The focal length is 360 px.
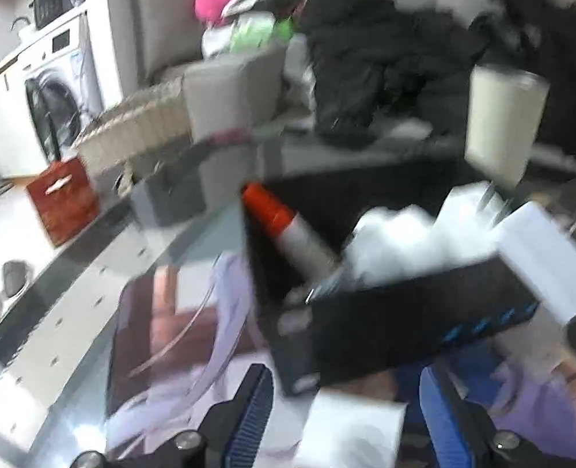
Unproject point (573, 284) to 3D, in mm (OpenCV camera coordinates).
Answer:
(100, 15, 94)

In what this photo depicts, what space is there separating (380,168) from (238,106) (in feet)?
2.056

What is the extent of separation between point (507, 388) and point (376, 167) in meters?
0.167

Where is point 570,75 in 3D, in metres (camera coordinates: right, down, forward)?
(0.570, -0.372, 0.518)

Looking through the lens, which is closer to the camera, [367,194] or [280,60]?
[367,194]

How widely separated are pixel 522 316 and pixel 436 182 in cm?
11.9

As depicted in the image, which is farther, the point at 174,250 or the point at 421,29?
the point at 421,29

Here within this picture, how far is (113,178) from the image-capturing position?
1.057 metres

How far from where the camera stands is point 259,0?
3.375 ft

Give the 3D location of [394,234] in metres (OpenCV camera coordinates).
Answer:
(0.054, 0.000, 0.175)

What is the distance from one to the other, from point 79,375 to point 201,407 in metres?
0.107

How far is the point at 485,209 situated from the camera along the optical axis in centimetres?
16.3

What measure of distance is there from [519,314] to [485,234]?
74mm

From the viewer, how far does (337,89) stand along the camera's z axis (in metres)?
0.776

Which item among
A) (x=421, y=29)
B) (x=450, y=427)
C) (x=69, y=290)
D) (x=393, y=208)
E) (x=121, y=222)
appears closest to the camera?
(x=450, y=427)

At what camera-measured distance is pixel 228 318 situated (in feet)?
0.769

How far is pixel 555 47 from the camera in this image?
0.525 metres

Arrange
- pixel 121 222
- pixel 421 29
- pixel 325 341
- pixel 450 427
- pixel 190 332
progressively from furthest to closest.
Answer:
pixel 421 29
pixel 121 222
pixel 190 332
pixel 325 341
pixel 450 427

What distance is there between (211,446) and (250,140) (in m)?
0.523

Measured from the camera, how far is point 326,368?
16.4cm

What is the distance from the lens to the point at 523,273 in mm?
106

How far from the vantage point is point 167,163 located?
1.658 feet

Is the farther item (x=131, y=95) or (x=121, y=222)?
(x=131, y=95)
